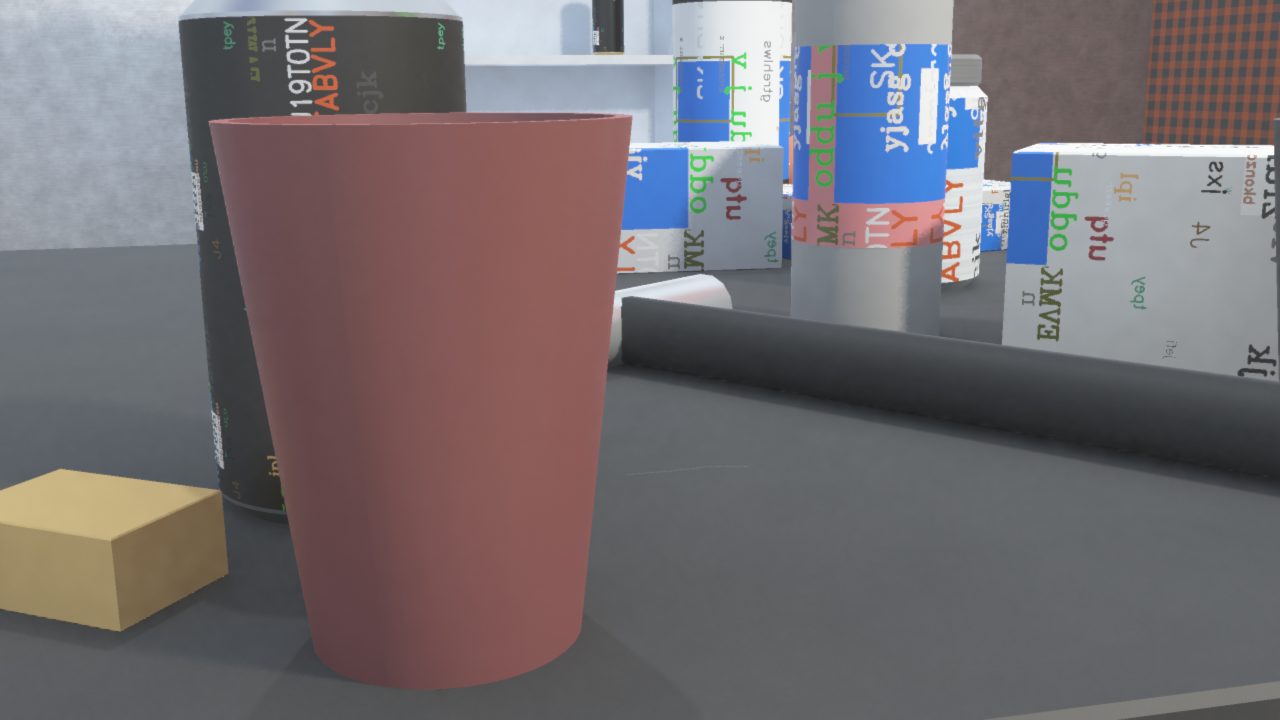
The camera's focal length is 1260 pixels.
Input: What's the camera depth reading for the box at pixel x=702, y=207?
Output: 26.9 inches
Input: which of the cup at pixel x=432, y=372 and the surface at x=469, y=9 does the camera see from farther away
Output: the surface at x=469, y=9
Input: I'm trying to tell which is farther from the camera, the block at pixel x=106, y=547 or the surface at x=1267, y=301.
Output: the surface at x=1267, y=301
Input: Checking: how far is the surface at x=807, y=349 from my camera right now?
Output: 15.8 inches
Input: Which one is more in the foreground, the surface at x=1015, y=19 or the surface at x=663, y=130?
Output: the surface at x=663, y=130
